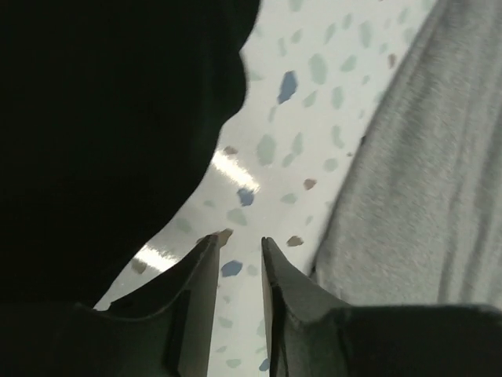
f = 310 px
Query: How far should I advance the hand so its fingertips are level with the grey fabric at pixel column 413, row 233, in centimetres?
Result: The grey fabric at pixel column 413, row 233 is 8.6 centimetres ahead.
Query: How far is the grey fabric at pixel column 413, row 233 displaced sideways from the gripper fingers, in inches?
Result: 6.4 inches to the right, approximately.
